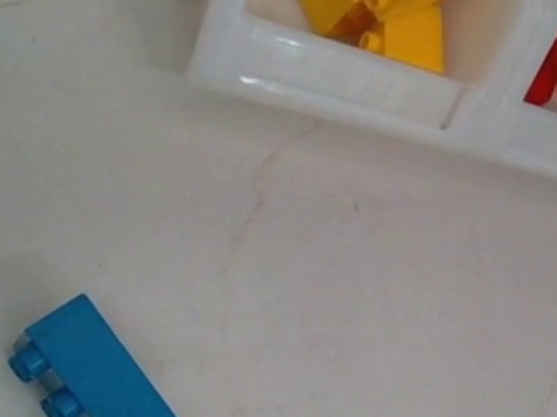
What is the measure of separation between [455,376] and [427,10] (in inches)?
6.12

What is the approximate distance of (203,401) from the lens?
10.04 inches

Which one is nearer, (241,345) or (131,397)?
(131,397)

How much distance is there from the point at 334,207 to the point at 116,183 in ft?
0.284

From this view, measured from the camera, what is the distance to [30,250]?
24.8 cm

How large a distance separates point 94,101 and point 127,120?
1.3 cm

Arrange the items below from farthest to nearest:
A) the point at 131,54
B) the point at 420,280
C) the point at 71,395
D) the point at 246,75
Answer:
the point at 420,280 > the point at 131,54 > the point at 246,75 > the point at 71,395

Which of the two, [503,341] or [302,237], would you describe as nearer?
[302,237]

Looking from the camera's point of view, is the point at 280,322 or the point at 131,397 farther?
the point at 280,322

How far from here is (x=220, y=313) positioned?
267 millimetres

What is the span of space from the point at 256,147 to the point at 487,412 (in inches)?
5.84

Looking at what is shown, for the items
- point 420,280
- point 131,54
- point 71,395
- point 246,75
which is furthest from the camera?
point 420,280

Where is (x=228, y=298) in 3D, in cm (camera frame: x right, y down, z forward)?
(-1.8, 3.3, 27.0)

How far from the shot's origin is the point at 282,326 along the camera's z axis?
27.6cm

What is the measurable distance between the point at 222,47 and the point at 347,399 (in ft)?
0.449

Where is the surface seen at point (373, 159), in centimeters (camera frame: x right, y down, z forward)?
(4.2, -2.1, 31.7)

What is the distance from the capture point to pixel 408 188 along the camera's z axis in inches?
12.61

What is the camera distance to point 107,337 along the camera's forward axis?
0.218 metres

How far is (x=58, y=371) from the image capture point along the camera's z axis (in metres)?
0.210

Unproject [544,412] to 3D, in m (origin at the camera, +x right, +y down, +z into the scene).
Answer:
(0.121, 0.093, 0.316)

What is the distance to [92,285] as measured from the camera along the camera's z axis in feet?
0.827

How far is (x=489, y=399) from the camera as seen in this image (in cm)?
30.5

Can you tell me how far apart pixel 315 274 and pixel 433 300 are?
5.7 cm
